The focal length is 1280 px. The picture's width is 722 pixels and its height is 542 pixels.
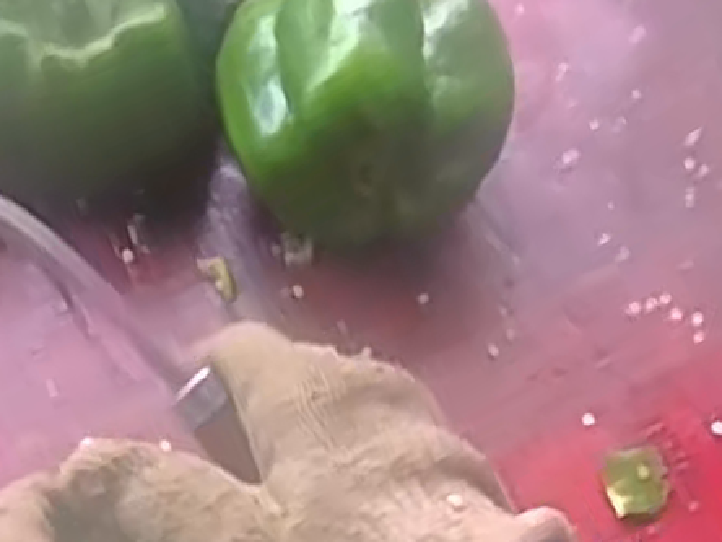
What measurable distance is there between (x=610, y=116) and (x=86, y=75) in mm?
210

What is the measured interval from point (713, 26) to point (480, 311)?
0.567ft

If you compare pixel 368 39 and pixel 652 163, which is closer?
pixel 368 39

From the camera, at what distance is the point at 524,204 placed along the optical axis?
503 millimetres

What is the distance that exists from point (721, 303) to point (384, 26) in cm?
16.1

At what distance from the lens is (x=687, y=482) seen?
42.6 cm

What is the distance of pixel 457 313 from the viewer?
1.562ft

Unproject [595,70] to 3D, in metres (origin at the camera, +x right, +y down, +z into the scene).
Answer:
(0.097, -0.082, 0.534)

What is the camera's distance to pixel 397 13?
428 millimetres

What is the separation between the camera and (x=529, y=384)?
456 mm

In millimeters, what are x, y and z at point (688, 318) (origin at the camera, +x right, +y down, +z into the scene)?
(119, 17, 466)

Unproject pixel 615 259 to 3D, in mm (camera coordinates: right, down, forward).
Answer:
(96, -4, 483)

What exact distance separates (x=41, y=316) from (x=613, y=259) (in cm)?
21.5

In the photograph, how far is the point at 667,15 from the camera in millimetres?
550

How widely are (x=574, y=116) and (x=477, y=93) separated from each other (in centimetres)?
9.5

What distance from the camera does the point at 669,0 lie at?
1.819ft

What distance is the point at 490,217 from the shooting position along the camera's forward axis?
0.50 meters

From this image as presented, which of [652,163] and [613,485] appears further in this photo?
[652,163]

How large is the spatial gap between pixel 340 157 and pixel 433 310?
7.5cm

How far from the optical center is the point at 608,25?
54.8 centimetres
